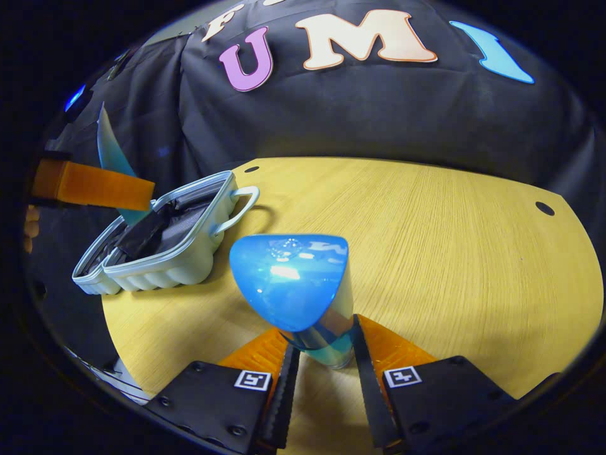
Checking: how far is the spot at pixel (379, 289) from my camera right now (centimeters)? about 19.4 centimetres
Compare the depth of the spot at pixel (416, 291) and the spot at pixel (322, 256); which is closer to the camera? the spot at pixel (322, 256)
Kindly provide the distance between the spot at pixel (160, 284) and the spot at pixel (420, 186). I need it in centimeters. about 51.5 centimetres
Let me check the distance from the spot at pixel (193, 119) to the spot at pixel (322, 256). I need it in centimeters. about 127.3 centimetres
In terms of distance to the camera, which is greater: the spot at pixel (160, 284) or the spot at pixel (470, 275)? the spot at pixel (160, 284)
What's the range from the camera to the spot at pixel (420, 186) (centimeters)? about 36.1 centimetres
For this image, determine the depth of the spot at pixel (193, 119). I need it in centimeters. about 88.7 centimetres
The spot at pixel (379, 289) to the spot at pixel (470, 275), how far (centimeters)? about 11.3 centimetres
